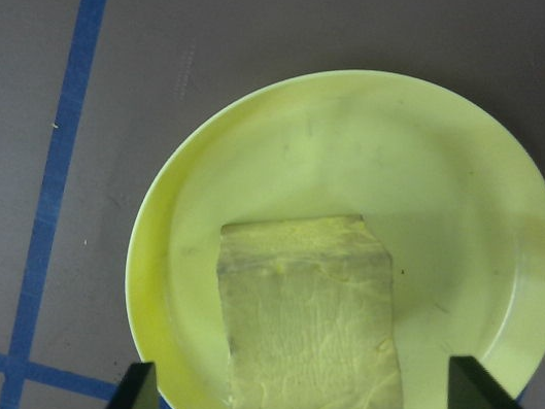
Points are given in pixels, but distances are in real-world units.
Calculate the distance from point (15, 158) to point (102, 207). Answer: 43 mm or so.
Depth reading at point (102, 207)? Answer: The depth is 215 mm.
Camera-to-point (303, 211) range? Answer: 213 mm, roughly.
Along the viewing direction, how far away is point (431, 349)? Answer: Approximately 229 mm.
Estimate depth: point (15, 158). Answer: Roughly 209 mm from the viewpoint.
